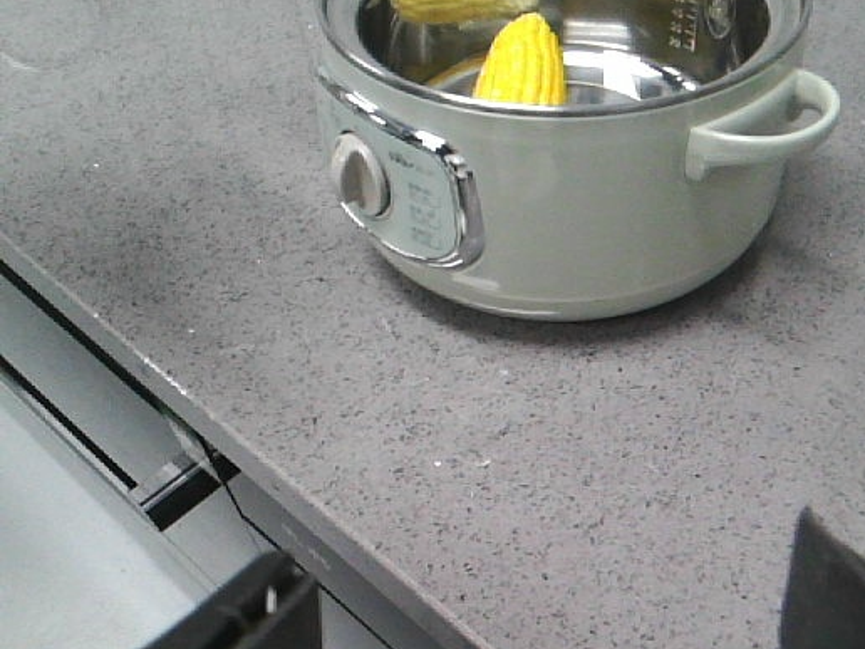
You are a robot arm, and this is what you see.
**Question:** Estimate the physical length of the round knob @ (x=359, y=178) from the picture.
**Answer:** Best guess, 0.039 meters.

